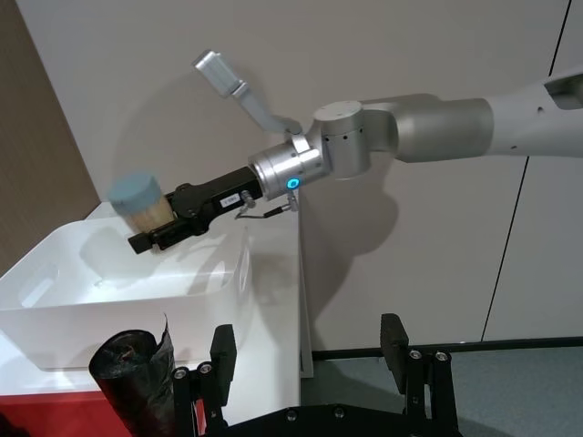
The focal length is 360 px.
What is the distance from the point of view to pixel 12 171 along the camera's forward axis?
617 mm

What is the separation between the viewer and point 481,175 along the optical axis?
80.3cm

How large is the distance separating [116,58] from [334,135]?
0.527 m

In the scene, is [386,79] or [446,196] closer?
[386,79]

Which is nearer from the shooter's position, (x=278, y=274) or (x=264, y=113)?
(x=264, y=113)

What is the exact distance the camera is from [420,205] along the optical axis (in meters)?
0.844

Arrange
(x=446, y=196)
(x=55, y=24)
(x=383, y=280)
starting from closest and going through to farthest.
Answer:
(x=55, y=24) → (x=446, y=196) → (x=383, y=280)

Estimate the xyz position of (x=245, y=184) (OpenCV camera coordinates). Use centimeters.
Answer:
(-5.2, -3.3, 39.2)

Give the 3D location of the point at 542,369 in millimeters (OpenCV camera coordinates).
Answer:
(742, 462, 1059)

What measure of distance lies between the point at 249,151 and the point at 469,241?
0.588 meters

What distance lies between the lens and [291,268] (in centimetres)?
58.4

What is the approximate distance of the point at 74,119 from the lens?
74.6 cm

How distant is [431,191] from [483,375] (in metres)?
0.628

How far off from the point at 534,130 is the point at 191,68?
582mm

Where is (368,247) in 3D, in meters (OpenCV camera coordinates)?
(0.190, 0.083, 0.908)

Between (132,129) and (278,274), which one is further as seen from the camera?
(132,129)

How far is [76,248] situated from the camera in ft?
1.819

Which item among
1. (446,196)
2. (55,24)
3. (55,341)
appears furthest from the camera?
(446,196)

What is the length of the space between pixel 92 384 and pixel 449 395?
44.1cm

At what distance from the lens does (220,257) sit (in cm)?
57.9

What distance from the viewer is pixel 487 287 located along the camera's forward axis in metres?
0.972

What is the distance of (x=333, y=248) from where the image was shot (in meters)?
0.911

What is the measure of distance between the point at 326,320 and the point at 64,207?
0.721m
